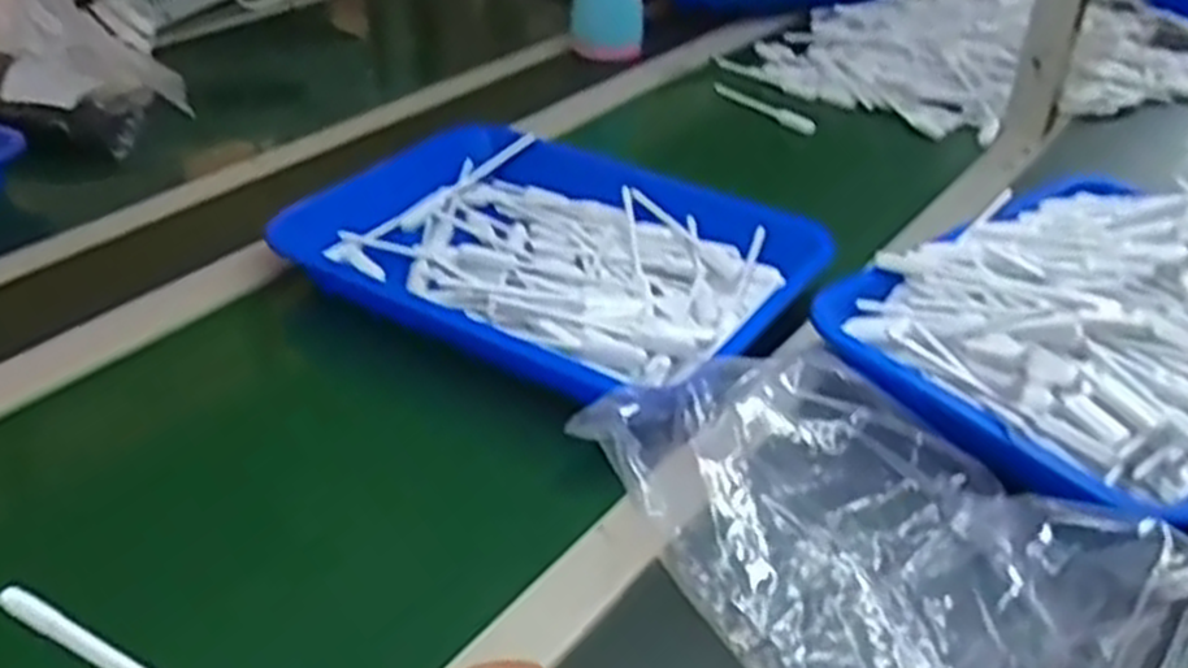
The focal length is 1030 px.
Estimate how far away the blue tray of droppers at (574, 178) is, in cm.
76.9
